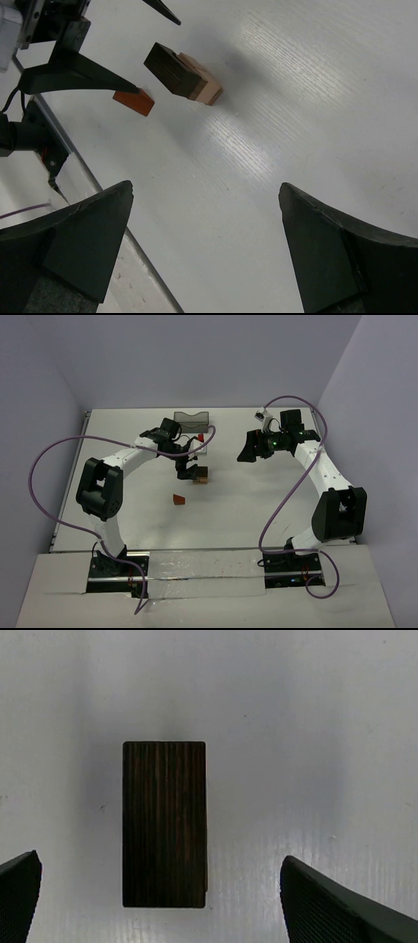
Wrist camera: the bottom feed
Question: Forward gap along the tool axis between gripper tips and the dark top block near (164, 823)? Measure in metres.
Answer: 0.010 metres

